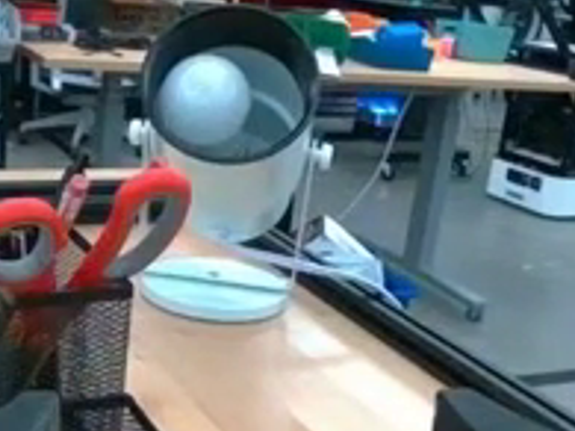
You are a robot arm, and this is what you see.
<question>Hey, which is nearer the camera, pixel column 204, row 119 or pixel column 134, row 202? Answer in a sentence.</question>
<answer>Pixel column 134, row 202 is closest.</answer>
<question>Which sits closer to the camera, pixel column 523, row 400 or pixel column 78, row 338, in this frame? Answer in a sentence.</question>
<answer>The closer one is pixel column 78, row 338.</answer>
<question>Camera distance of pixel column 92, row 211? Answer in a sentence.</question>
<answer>I'd say 363 mm.</answer>
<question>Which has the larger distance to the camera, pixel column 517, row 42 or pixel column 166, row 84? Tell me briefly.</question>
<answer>Probably pixel column 517, row 42.</answer>
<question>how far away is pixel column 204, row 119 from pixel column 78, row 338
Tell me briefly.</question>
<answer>Around 226 mm.</answer>
